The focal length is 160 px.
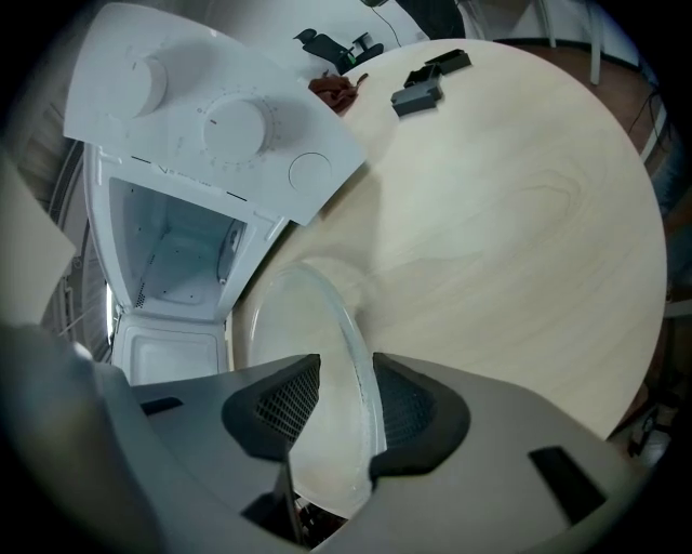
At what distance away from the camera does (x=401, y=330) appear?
10.1cm

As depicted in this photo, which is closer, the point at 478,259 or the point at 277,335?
the point at 478,259

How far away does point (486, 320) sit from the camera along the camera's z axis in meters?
0.070

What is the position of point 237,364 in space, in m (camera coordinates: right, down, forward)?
(-0.223, 0.188, 0.284)

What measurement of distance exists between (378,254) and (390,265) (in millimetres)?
14

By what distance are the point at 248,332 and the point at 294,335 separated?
0.167 m

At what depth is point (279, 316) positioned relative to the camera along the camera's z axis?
0.633 feet

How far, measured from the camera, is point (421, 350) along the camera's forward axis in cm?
9.0

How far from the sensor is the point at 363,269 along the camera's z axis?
13.0 centimetres

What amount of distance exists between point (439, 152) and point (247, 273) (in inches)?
11.24

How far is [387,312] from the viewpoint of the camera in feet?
0.361

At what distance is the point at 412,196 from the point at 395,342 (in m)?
0.108

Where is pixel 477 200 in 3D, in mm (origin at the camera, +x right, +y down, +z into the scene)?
(86, -48, 82)

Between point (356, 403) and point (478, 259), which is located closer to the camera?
point (478, 259)

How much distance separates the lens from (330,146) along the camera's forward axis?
0.357ft

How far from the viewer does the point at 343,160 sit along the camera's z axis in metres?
0.122

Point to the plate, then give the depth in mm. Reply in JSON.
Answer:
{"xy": [303, 346], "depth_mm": 150}

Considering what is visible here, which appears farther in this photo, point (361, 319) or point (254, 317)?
point (254, 317)
